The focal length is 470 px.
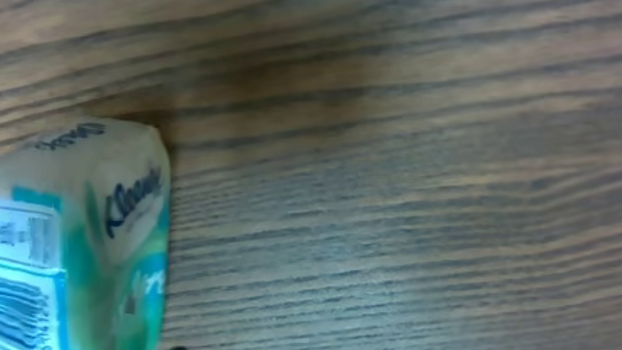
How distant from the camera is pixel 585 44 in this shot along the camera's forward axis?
123 millimetres

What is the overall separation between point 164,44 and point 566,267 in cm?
12.8

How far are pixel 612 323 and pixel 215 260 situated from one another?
0.396 feet

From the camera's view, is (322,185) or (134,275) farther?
(322,185)

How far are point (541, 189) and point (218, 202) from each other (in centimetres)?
8.9

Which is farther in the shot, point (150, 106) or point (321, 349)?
point (321, 349)

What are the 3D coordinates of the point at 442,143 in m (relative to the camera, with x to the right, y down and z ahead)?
(0.034, -0.008, 0.129)

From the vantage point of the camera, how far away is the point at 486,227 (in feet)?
0.450

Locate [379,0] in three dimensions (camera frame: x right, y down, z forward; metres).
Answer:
(0.016, -0.042, 0.118)

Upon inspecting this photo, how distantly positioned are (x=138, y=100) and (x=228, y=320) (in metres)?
0.072

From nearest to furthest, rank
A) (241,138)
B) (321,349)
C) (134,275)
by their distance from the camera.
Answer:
(134,275) → (241,138) → (321,349)

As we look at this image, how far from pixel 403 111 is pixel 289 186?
0.119ft

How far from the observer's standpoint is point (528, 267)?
0.142 metres

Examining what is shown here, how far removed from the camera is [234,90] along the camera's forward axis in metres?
0.123

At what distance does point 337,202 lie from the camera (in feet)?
0.438

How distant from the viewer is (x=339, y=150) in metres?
0.129

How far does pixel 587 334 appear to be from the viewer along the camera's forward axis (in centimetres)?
15.0

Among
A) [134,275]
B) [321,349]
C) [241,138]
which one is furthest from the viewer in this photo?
[321,349]

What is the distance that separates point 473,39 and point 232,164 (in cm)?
6.8

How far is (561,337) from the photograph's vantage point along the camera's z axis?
0.150m

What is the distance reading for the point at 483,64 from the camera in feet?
0.405

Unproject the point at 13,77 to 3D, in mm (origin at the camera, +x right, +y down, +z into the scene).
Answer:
(-80, -26, 119)

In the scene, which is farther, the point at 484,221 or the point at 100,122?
the point at 484,221
